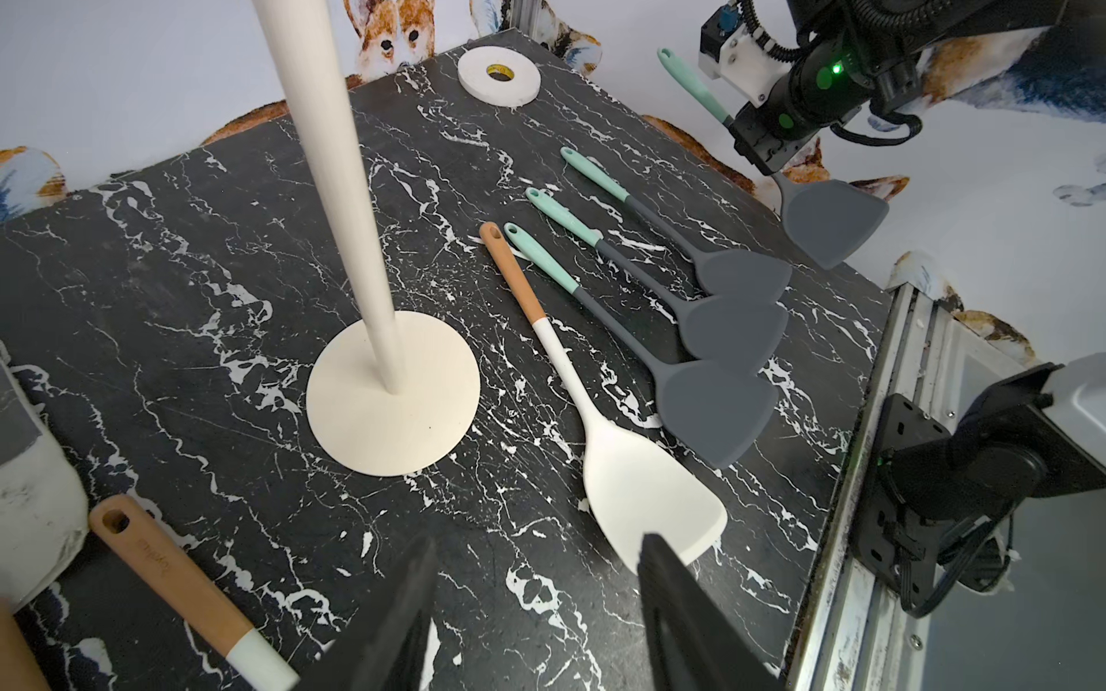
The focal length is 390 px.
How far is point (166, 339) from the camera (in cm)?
30.7
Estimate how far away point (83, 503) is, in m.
0.24
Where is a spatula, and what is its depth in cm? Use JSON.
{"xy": [643, 490], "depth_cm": 31.0}
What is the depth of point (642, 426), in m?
0.36
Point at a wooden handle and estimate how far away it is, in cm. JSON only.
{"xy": [121, 521], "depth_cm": 25.1}
